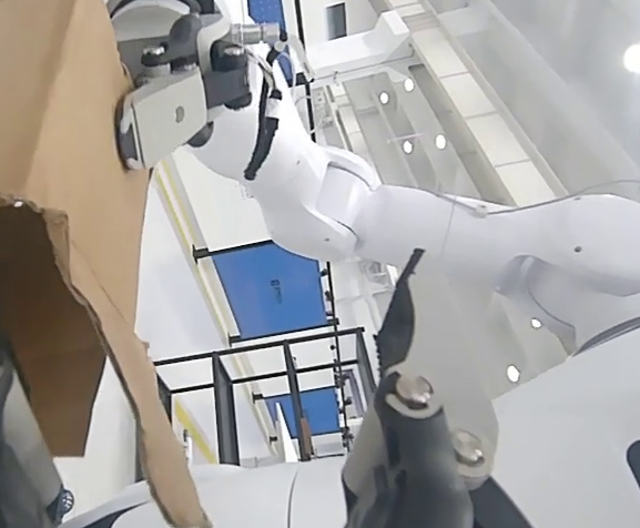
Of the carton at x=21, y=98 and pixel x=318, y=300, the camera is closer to the carton at x=21, y=98.
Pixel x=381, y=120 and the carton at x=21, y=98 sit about six hundred fifty-three centimetres from each other.
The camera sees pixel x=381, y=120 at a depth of six hundred thirty-nine centimetres.
